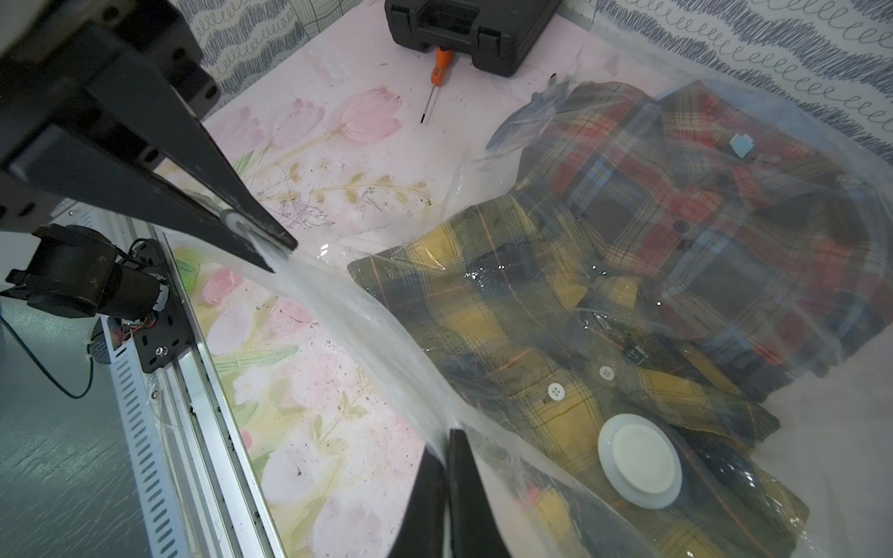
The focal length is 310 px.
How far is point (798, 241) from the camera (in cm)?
28.0
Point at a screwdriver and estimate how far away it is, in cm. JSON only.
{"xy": [444, 55], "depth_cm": 49.0}
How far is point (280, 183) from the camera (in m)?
0.492
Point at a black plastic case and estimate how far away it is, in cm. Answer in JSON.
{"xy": [491, 29], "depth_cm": 42.3}
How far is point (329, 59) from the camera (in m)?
0.570
